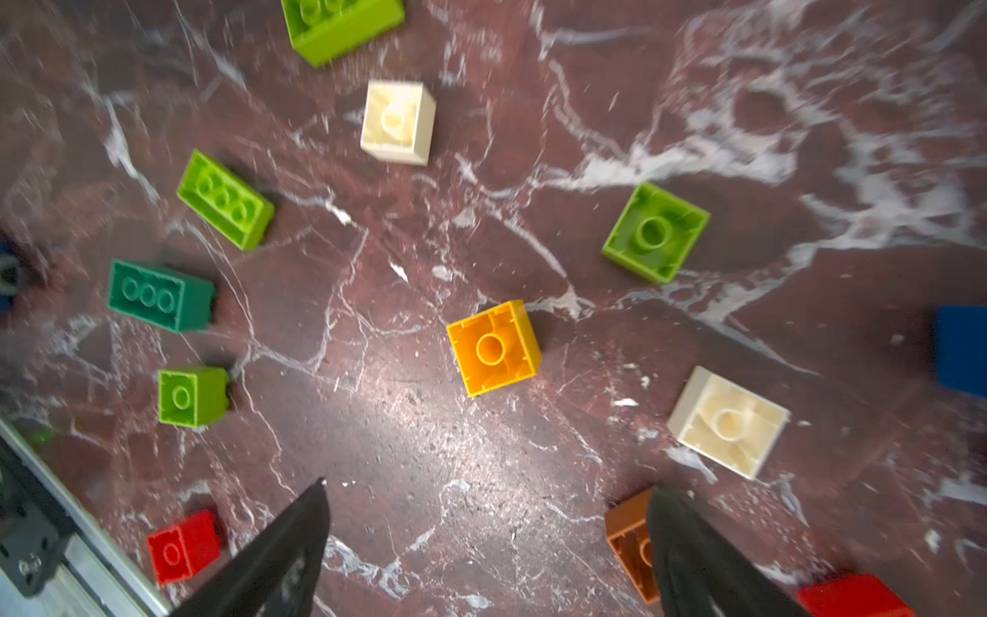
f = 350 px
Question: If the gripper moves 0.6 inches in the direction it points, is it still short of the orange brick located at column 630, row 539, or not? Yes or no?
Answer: yes

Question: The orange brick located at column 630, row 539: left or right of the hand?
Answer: Easy: right.

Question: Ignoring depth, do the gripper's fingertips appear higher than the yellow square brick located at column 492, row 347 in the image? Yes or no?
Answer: No.

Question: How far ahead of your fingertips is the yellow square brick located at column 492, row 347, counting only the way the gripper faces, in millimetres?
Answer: Something like 70 millimetres.

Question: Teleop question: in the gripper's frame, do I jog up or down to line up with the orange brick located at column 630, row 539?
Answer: Shift down.

